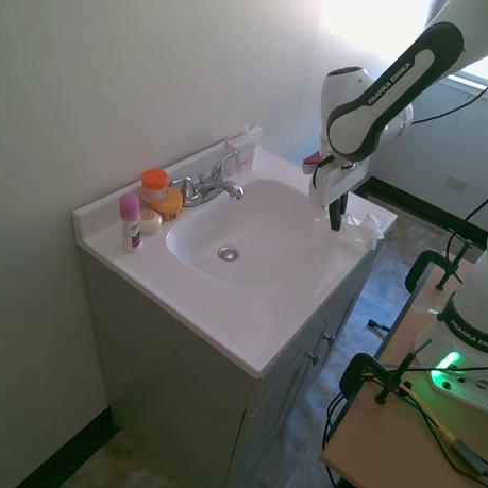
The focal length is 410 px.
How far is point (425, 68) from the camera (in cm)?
59.0
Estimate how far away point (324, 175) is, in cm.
82.5
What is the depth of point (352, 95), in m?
0.769
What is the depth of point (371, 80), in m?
0.756
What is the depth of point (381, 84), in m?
0.635
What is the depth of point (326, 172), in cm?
82.9
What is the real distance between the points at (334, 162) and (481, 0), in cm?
35.9
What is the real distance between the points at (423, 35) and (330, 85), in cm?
21.7
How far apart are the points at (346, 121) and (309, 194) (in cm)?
19.5
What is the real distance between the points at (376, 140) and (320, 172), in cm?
16.0
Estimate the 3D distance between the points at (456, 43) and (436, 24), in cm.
3.9
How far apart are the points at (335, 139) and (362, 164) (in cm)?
24.5
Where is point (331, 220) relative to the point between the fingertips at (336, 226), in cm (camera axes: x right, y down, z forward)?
-1.6, -1.4, -1.6
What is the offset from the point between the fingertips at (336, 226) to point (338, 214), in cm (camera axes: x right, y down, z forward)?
-0.4, -2.6, -3.9
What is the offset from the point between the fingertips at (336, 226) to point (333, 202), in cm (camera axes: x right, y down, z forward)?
-2.0, -5.0, -5.7
